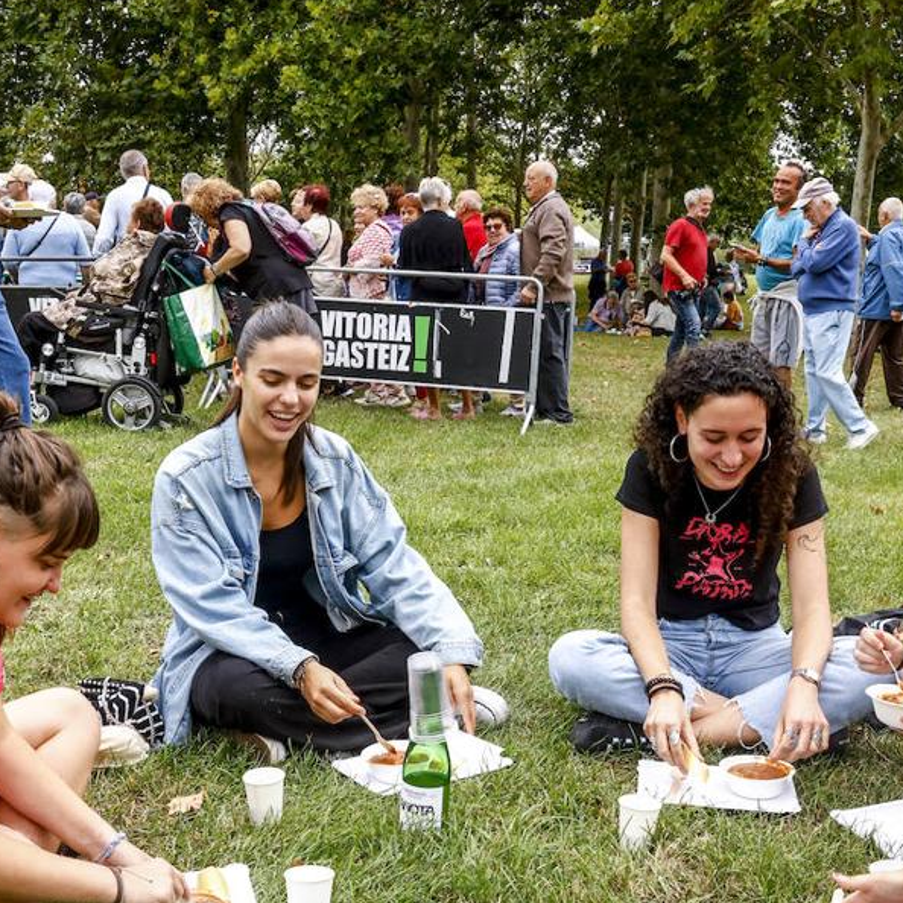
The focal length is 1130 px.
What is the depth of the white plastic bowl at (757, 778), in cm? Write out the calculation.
Opposite edges: (722, 772), (794, 772)
Physical size ≈ 19.5 cm
Apparent size = 794 − 722 = 72 px
Distance from the camera = focal length × physical size / apparent size = 1130 × 19.5 / 72 = 306.0 cm
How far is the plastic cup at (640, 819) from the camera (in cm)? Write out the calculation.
Opposite edges: (640, 792), (640, 851)
Physical size ≈ 15.2 cm
Apparent size = 851 − 792 = 59 px
Distance from the camera = focal length × physical size / apparent size = 1130 × 15.2 / 59 = 291.1 cm
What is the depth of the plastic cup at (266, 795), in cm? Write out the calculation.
Opposite edges: (263, 766), (263, 825)
Physical size ≈ 15.6 cm
Apparent size = 825 − 766 = 59 px
Distance from the camera = focal length × physical size / apparent size = 1130 × 15.6 / 59 = 298.8 cm
